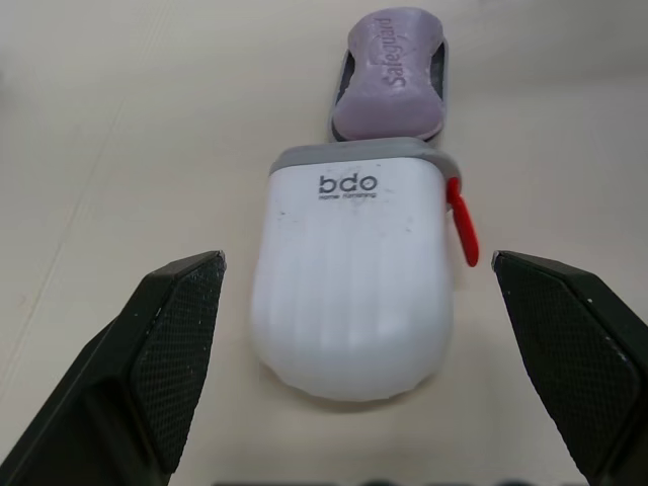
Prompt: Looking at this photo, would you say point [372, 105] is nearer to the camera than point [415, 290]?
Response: Nope.

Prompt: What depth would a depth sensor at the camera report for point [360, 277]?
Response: 0.115 metres.

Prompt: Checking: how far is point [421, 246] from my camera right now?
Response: 0.117 metres.

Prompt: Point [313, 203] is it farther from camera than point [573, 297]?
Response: Yep.

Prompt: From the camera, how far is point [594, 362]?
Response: 0.065 metres.

